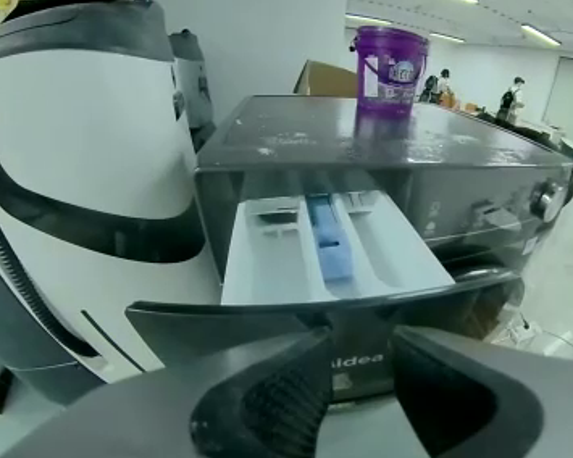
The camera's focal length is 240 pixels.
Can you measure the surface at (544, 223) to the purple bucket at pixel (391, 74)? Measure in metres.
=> roughly 0.442 m
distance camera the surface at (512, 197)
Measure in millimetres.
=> roughly 242 mm
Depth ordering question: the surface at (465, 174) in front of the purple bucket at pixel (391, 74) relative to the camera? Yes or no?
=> yes
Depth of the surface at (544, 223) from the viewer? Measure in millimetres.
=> roughly 277 mm
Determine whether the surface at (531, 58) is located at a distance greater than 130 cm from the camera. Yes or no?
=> yes
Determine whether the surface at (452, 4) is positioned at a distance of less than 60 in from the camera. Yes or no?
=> no
